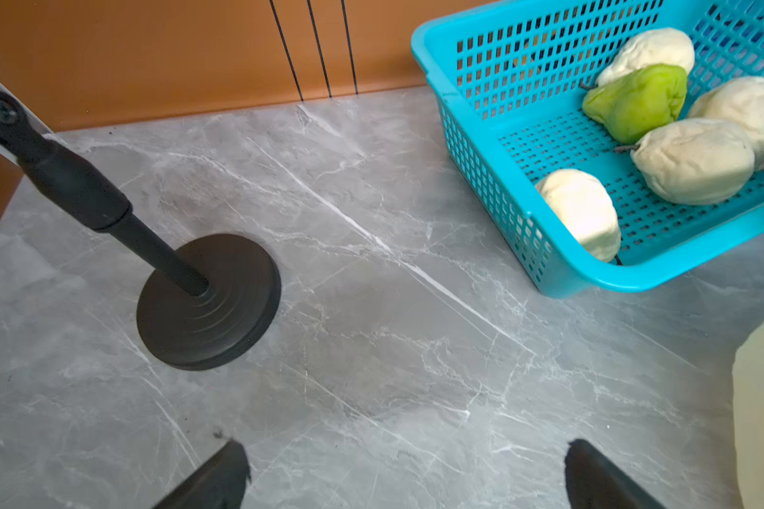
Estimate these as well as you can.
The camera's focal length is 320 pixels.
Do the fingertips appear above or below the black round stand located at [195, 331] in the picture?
below
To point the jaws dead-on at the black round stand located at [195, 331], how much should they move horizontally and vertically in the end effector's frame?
left: 6.6in, down: 2.5in
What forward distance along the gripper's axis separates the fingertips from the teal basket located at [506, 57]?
12.5in
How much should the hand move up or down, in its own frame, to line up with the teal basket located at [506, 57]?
up: 4.9in
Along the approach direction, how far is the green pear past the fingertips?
11.5in
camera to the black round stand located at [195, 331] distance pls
10.1in
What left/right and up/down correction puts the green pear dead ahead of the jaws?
right: 8.8in, up: 3.3in
